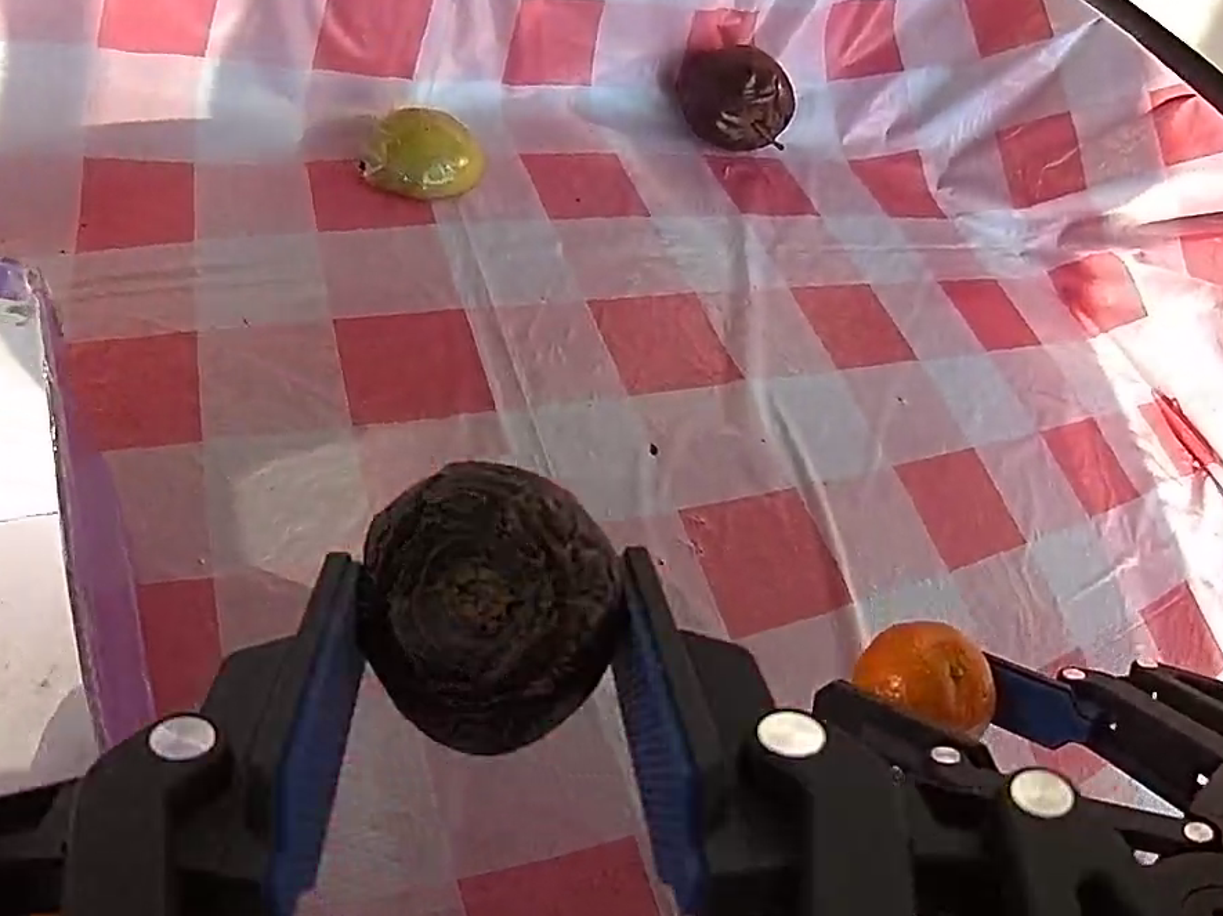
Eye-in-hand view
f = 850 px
(1) Moving from the small orange mandarin at (921, 666) to the yellow-green fruit at (422, 155), does the horizontal pixel coordinate increase?
Solution: no
(2) In a NumPy image array indexed as img[row, col] with row 0 at the top, is the row index of the small dark wrinkled fruit at (737, 98) smaller than that of the small orange mandarin at (921, 666)?
Solution: yes
(3) Coming at the yellow-green fruit at (422, 155) from the side opposite the small dark wrinkled fruit at (737, 98): is that the left or right in the camera image?
Solution: left
(4) Which way should the gripper drift, right or left, to bump into the small orange mandarin at (921, 666)?
Solution: right
